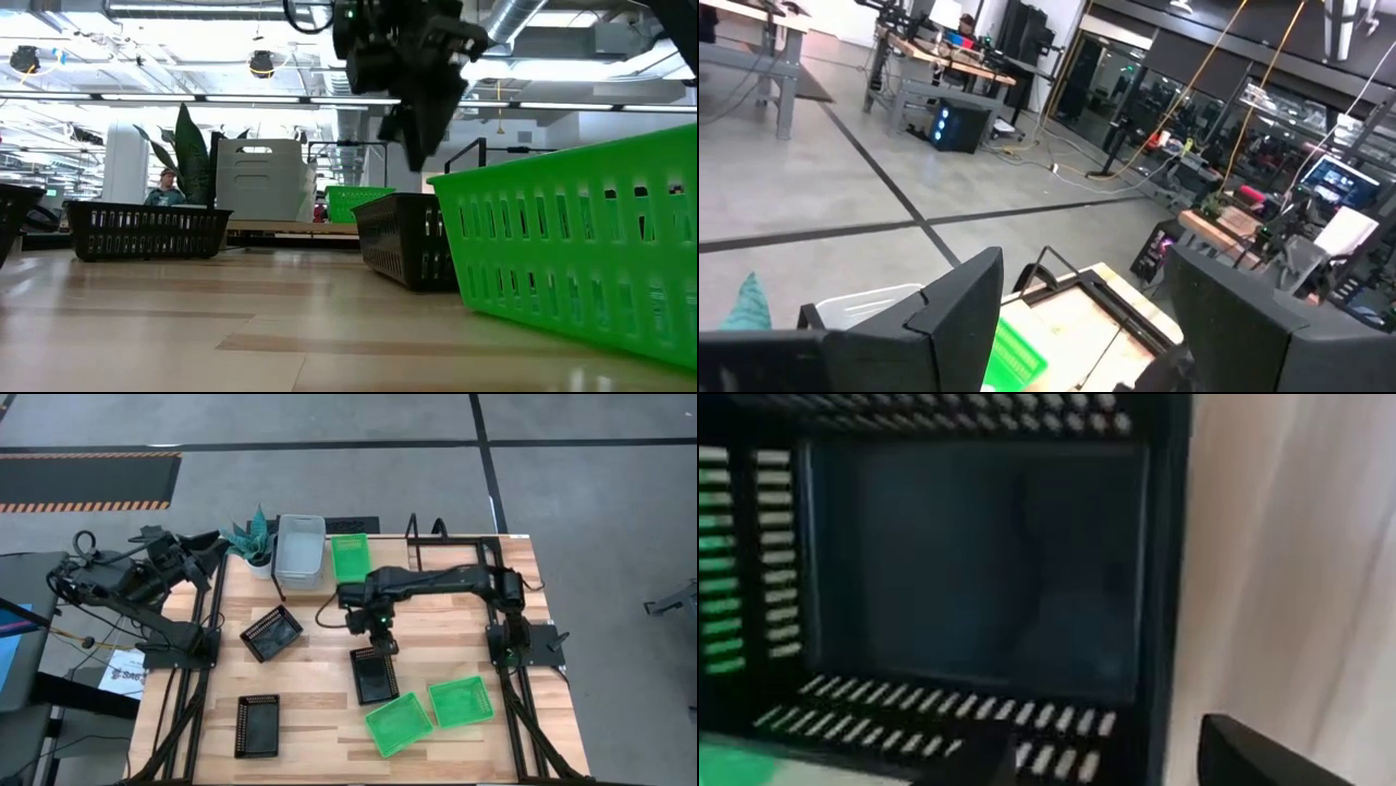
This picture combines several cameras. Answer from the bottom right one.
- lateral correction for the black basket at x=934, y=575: Left.
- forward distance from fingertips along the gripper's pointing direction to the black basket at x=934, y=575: 13 centimetres.
